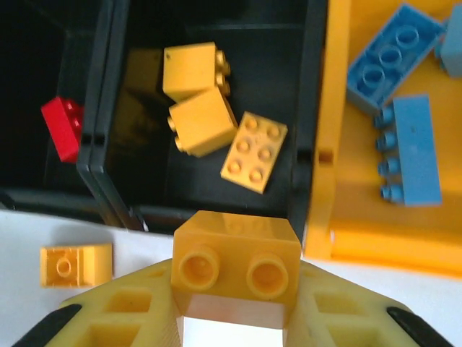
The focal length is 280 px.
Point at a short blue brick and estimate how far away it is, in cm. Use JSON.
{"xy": [409, 35], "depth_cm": 17.8}
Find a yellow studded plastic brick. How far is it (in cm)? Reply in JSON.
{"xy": [255, 147], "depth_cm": 19.6}
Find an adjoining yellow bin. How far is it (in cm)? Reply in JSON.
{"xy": [355, 227], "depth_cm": 17.1}
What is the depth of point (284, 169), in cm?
20.9
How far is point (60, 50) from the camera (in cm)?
25.9
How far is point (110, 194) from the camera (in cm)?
17.2
